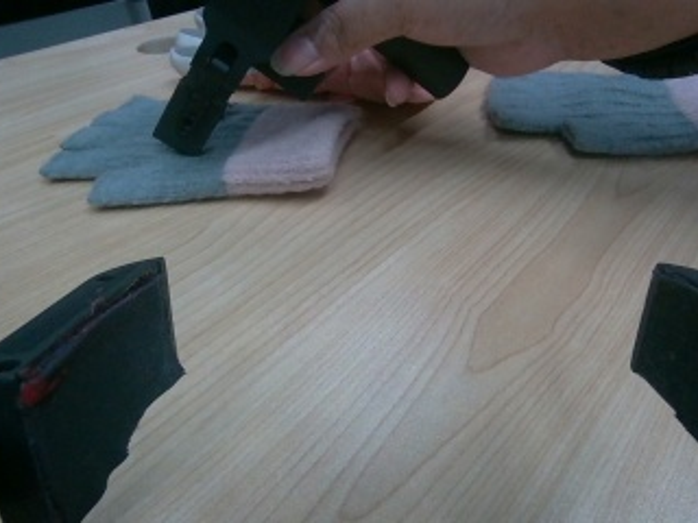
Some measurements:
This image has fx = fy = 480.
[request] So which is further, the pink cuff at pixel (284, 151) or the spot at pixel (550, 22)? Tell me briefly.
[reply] The pink cuff at pixel (284, 151) sits farther back.
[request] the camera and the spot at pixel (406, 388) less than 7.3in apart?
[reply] yes
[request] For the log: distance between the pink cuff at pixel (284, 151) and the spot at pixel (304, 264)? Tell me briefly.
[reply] Best guess: 2.8in.
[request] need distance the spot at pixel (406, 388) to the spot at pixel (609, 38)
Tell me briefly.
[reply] Best guess: 6.7in.
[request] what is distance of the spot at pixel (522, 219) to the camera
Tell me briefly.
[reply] It's 8.1in away.
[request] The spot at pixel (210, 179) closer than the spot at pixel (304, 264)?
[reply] no
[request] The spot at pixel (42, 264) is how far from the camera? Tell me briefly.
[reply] Its depth is about 7.8in.
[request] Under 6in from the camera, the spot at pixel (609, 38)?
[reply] no
